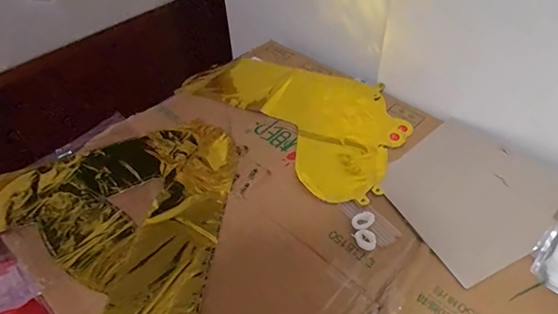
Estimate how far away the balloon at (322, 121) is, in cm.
67.5
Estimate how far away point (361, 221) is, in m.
0.499
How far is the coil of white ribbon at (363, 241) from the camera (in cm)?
48.6
